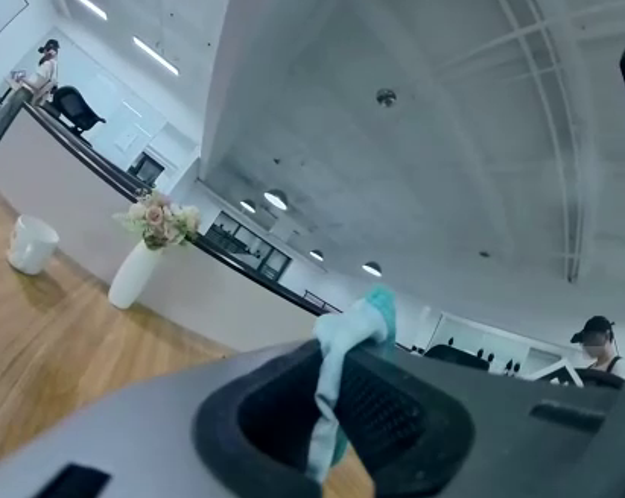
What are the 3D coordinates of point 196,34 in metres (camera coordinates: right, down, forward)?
(-1.917, -3.378, 2.529)

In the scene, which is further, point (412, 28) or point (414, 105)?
point (414, 105)

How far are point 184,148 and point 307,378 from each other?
5.51 m

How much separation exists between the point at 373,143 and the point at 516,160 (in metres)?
2.10

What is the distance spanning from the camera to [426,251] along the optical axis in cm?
528.8

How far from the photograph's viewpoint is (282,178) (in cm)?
577.0

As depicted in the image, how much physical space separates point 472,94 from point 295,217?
579.0cm

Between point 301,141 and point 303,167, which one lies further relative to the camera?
point 303,167

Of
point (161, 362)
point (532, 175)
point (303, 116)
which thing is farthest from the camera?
point (303, 116)

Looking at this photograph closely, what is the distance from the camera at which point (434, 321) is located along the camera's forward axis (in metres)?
5.60

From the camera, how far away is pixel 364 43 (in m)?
1.98

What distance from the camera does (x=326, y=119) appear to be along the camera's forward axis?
340.5cm

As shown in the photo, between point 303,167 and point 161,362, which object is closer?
point 161,362

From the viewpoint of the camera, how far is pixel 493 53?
1.32 meters

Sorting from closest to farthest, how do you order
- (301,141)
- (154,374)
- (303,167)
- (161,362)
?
(154,374), (161,362), (301,141), (303,167)

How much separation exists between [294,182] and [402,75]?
3.90 meters

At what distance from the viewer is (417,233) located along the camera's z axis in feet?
15.92

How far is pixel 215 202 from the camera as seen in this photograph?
21.627 feet

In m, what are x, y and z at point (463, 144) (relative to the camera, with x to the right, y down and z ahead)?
(1.984, -1.344, 2.471)

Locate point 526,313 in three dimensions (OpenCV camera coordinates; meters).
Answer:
(4.592, 1.527, 3.776)

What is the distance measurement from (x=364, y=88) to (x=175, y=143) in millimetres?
3989

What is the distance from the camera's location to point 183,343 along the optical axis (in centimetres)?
55.5

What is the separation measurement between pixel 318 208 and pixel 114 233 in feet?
19.52
